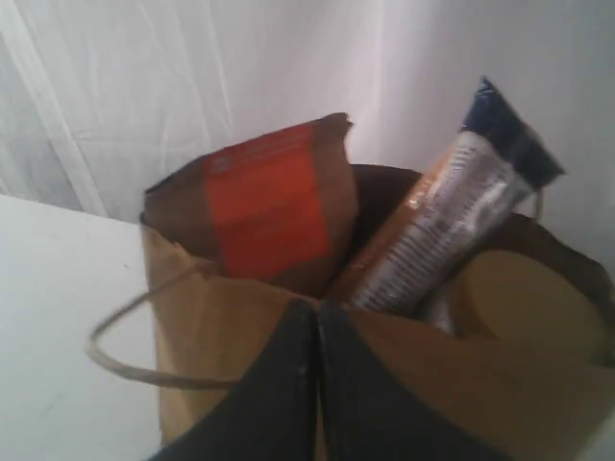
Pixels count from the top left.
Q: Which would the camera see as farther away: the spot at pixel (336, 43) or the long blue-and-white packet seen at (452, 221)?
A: the spot at pixel (336, 43)
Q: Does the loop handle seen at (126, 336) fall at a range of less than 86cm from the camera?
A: yes
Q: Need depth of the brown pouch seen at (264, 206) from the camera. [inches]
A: 10.5in
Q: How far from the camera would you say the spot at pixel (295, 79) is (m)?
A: 0.558m
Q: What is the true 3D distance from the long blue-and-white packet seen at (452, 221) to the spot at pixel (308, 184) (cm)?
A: 9.0cm
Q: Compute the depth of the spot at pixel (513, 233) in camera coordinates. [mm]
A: 319mm
